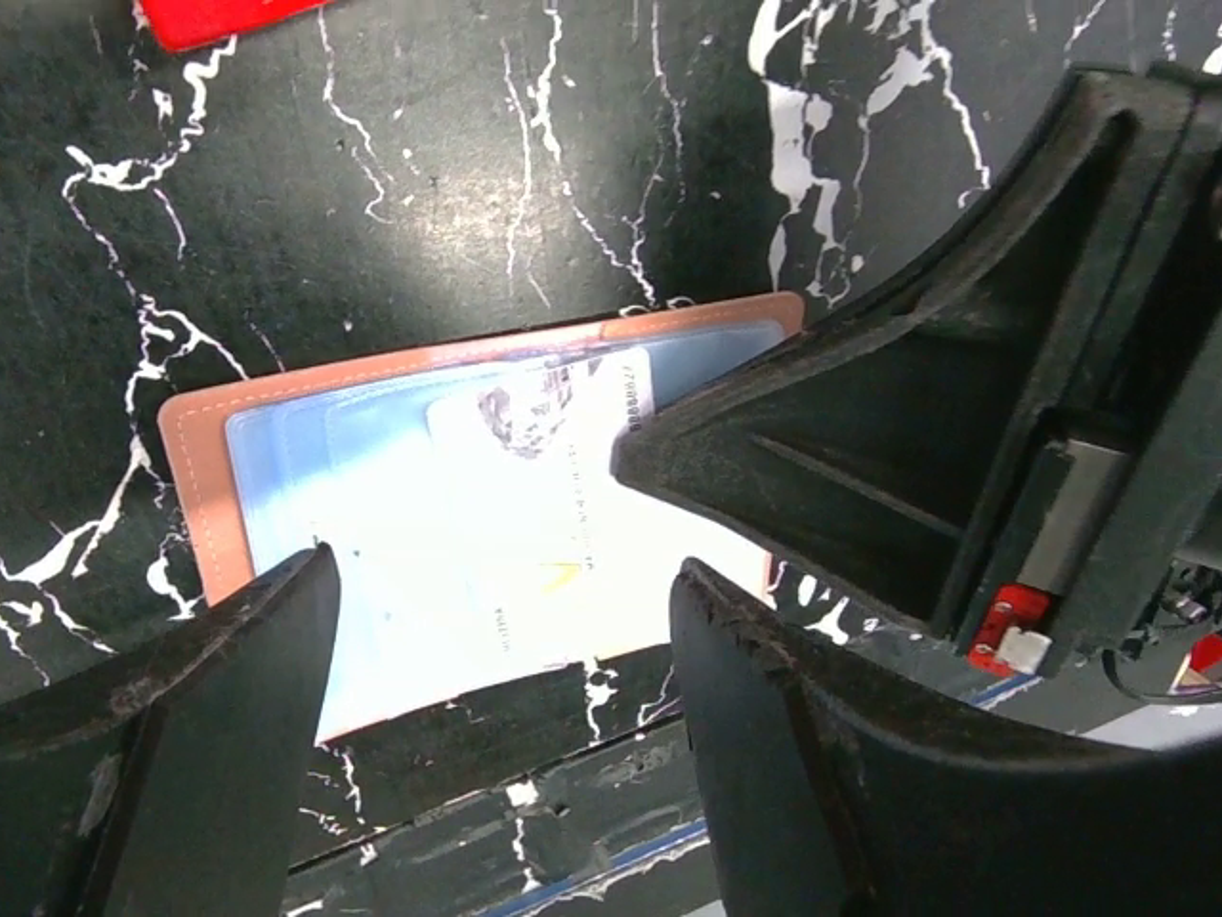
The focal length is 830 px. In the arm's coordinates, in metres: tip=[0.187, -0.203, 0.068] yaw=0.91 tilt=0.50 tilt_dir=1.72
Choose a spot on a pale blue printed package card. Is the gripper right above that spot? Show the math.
Pale blue printed package card: at (432, 469)
Going straight down, the gripper lands at: (417, 435)
Gap right in the picture ~ 0.002 m
Gap up in the picture ~ -0.010 m
Picture right, in the arm's axes = (cos(yaw), sin(yaw)) = (cos(0.91), sin(0.91)) = (0.614, 0.790)
Picture up, in the arm's axes = (-sin(yaw), cos(yaw)) = (-0.790, 0.614)
Move = gap right * picture right + gap up * picture up = 0.002 * (0.614, 0.790) + (-0.010) * (-0.790, 0.614) = (0.009, -0.005) m
New position = tip + move = (0.187, -0.203) + (0.009, -0.005) = (0.196, -0.208) m
Distance to move = sqrt(0.009**2 + (-0.005)**2) = 0.010 m
Lined up (within 0.02 m)? 0.010 < 0.02, so yes
